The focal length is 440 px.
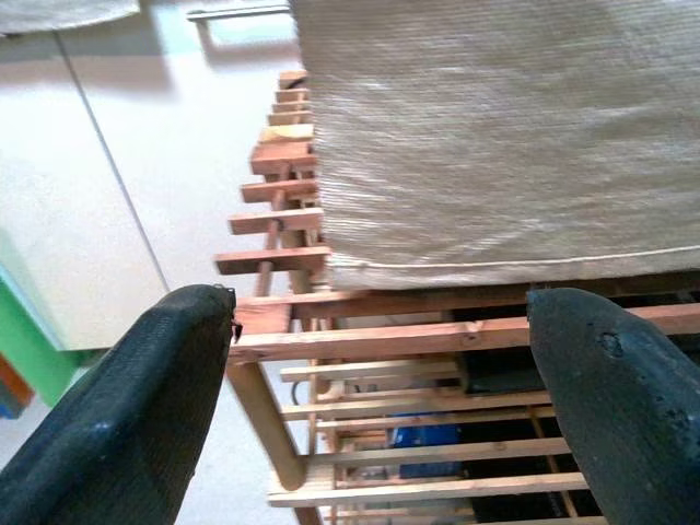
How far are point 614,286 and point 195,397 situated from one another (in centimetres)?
24.5

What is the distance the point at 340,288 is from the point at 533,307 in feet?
0.509

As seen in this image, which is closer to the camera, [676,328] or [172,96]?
[676,328]

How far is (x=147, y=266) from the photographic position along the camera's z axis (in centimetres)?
86.8

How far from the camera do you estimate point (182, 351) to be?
0.232 feet

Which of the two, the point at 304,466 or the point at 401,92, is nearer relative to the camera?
the point at 401,92

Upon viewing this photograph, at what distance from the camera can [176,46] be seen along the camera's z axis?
24.38 inches

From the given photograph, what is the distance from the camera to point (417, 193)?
0.686ft

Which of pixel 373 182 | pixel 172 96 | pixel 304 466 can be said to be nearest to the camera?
pixel 373 182

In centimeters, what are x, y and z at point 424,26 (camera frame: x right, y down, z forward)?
(2.9, -8.8, 16.9)

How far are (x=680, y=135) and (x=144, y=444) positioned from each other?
0.744 feet

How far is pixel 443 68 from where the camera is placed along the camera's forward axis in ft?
0.580

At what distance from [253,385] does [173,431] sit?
0.222m

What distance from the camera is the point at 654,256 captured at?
0.225 m

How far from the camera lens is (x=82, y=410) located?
2.29 inches

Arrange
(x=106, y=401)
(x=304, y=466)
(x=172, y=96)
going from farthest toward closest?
(x=172, y=96) → (x=304, y=466) → (x=106, y=401)

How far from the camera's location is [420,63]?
177 mm

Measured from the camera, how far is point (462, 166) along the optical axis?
0.200 meters

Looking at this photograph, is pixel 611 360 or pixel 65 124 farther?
pixel 65 124

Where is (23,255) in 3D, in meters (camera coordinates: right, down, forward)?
(-0.630, -0.004, 0.866)

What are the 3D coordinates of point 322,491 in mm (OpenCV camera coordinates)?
(-21, 196, 371)

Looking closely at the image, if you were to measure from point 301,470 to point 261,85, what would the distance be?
1.699 feet

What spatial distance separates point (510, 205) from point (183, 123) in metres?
0.613
